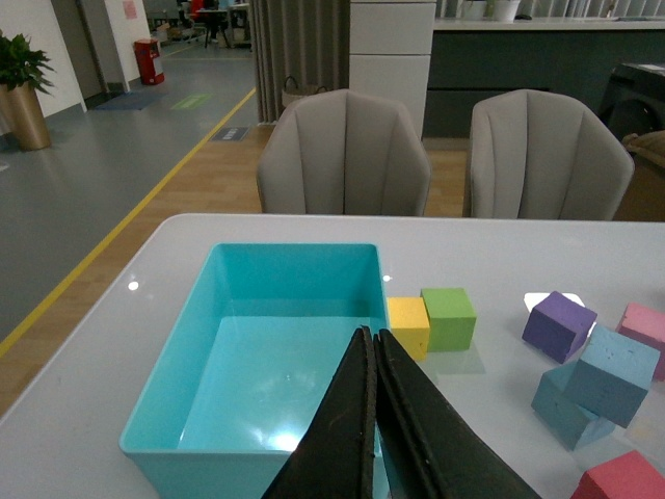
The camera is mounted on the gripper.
**Question:** depth of the spot at [383, 198]
**Answer:** 1.034 m

**Question:** depth of the spot at [632, 436]
**Answer:** 0.448 m

**Question:** depth of the spot at [319, 304]
**Answer:** 0.633 m

**Question:** depth of the spot at [269, 204]
**Answer:** 1.039 m

**Question:** depth of the spot at [660, 309]
**Answer:** 0.626 m

